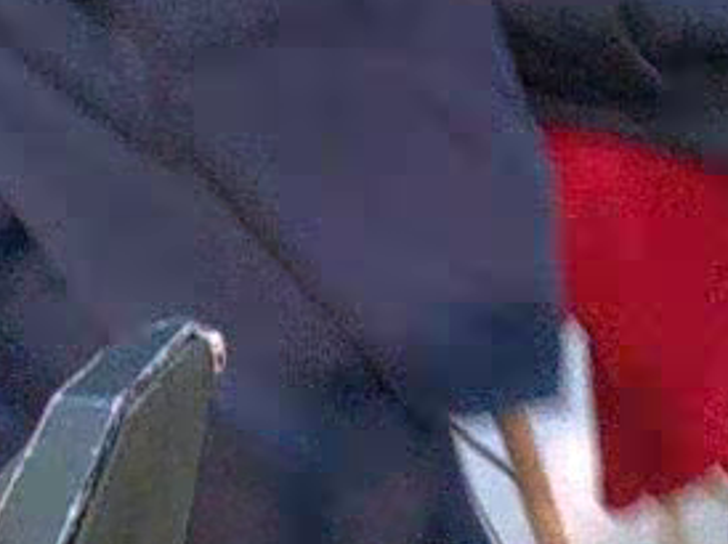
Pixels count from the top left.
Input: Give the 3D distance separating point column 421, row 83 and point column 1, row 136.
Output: About 11.2 cm
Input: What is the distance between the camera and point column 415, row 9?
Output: About 26.2 cm
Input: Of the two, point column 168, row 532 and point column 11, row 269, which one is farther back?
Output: Point column 11, row 269
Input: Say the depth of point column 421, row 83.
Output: About 26.3 cm
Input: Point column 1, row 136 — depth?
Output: About 29.1 cm
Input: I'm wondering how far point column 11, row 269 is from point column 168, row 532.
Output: About 20.0 cm
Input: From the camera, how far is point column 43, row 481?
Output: About 8.3 cm
